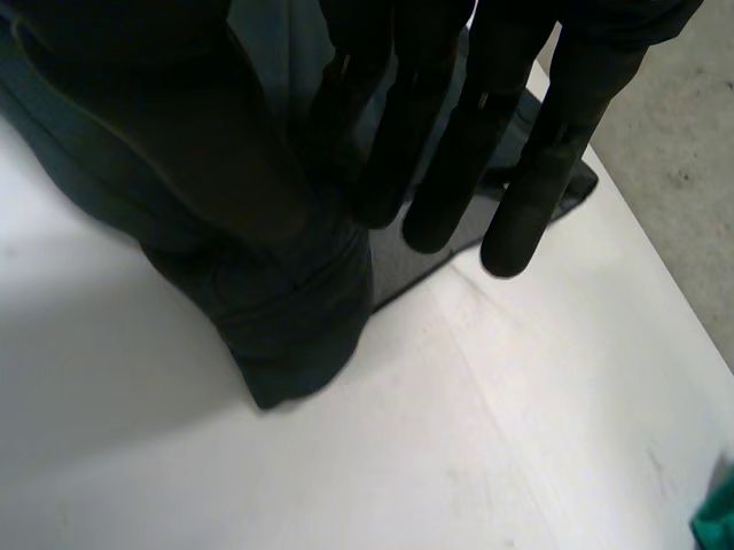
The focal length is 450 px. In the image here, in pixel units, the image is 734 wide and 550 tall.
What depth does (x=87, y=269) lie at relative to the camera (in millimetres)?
144

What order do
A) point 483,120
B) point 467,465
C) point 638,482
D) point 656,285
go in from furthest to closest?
1. point 656,285
2. point 638,482
3. point 467,465
4. point 483,120

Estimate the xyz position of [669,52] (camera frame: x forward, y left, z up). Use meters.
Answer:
(0.599, -0.410, 0.294)

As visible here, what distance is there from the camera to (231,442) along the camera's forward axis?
0.15 metres

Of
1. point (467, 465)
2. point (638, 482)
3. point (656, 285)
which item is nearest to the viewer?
point (467, 465)

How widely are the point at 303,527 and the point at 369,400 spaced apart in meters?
0.06

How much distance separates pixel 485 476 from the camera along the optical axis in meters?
0.22

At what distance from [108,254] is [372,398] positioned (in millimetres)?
116

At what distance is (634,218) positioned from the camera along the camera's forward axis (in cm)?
65.1

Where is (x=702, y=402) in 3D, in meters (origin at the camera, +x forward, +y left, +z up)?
(0.464, -0.352, -0.137)

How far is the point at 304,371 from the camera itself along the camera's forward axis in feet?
0.54

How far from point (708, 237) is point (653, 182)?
0.10 meters

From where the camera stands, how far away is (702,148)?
23.30 inches

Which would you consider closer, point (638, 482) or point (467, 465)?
point (467, 465)

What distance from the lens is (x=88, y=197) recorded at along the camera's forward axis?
0.14 metres

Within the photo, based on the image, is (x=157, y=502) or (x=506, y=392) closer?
(x=157, y=502)

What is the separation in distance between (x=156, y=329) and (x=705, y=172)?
0.70 m

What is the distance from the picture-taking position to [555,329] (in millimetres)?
327

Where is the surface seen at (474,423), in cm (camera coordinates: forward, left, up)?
(22.8, -5.6, -7.7)

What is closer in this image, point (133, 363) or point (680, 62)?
point (133, 363)

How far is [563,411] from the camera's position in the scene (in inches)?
11.21

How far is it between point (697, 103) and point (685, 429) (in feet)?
1.43

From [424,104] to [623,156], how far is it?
2.137 feet
